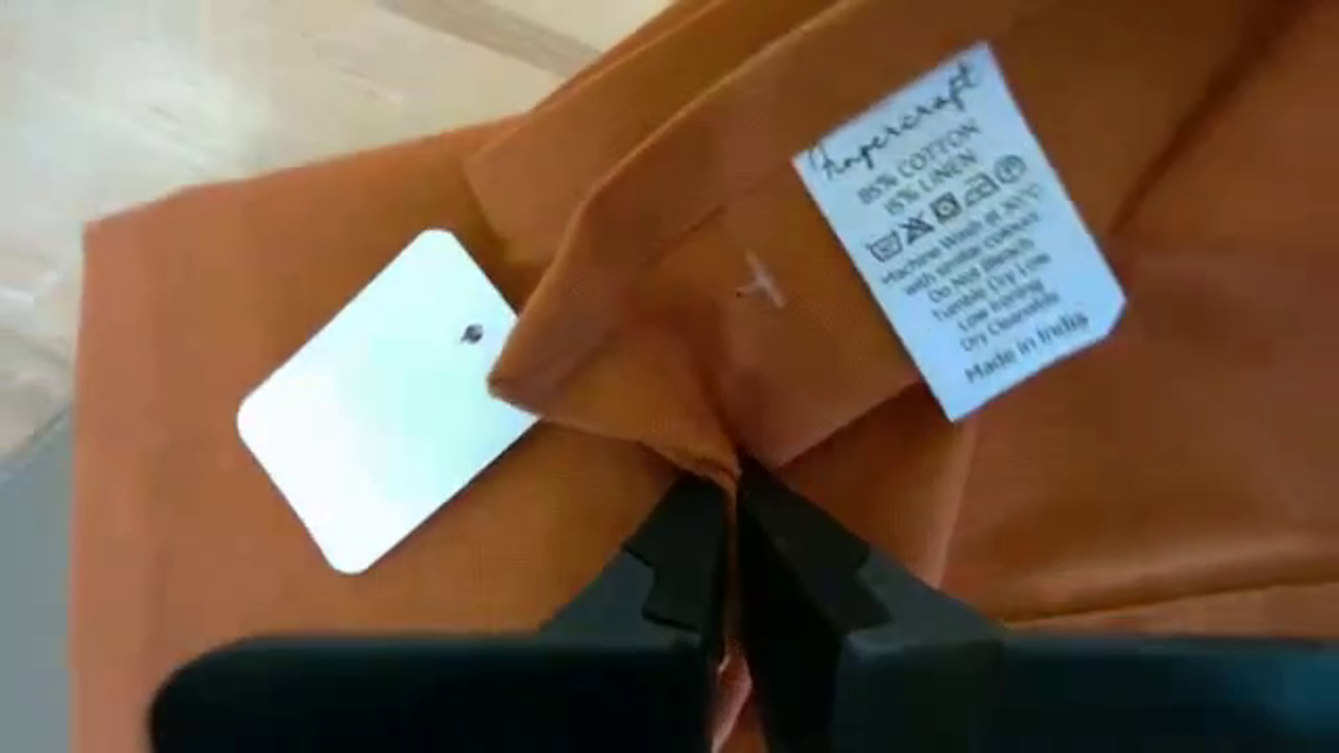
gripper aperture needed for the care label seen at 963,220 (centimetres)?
~3.0 cm.
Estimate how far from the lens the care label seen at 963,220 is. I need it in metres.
~0.096 m.
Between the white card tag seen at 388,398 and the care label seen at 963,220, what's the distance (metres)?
~0.095 m.
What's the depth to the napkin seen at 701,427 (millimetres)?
~103 mm.
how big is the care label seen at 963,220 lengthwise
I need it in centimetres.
~4.5 cm.
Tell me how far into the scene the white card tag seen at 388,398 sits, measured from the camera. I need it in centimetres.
~11.6 cm.
